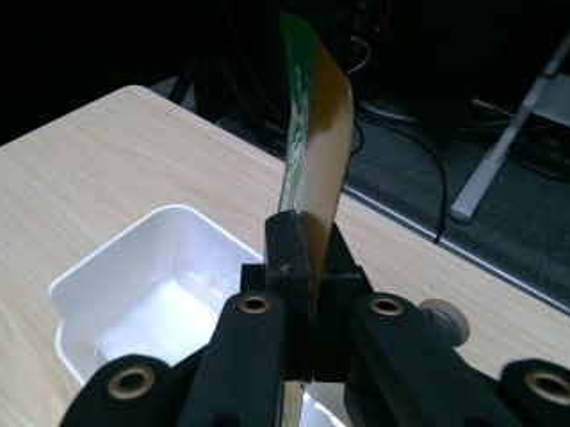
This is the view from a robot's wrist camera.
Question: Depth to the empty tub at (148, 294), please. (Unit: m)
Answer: Approx. 0.351 m

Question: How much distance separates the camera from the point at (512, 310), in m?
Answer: Approx. 0.385 m

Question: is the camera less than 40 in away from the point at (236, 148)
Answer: Yes

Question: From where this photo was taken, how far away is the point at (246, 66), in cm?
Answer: Approx. 138.7 cm

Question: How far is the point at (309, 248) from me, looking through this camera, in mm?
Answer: Approx. 87 mm

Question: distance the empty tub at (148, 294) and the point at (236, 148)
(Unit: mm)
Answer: Approx. 235 mm

